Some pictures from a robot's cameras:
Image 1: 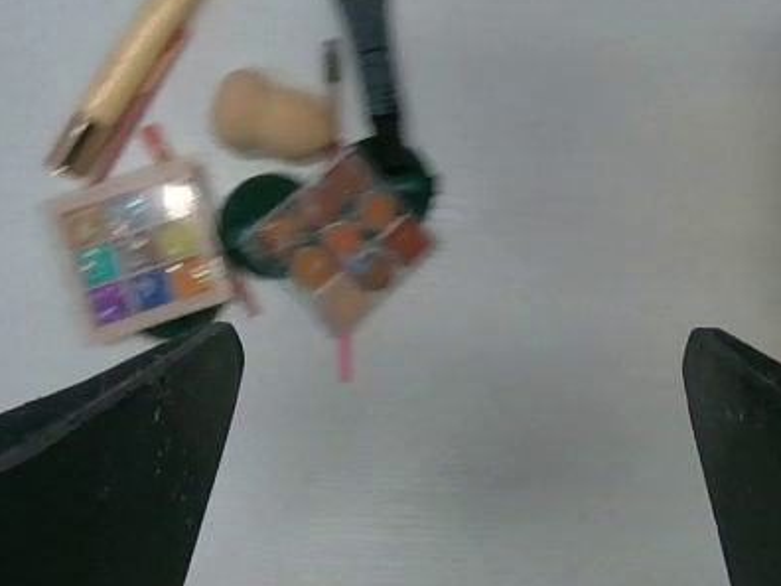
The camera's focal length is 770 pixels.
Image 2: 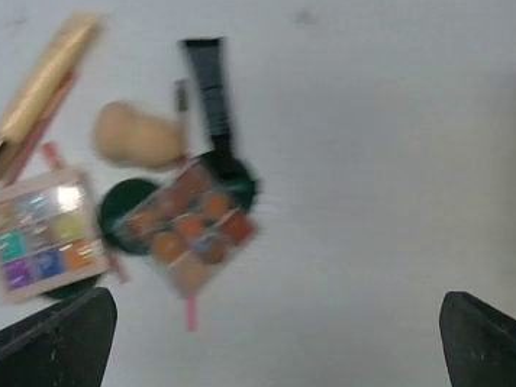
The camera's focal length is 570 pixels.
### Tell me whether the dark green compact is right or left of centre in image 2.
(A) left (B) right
A

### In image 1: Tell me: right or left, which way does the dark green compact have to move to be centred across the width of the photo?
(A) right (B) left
A

